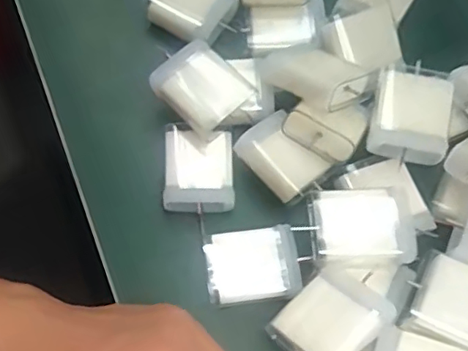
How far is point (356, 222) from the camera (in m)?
0.297
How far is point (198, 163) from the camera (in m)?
0.329
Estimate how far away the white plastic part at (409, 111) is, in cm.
32.4
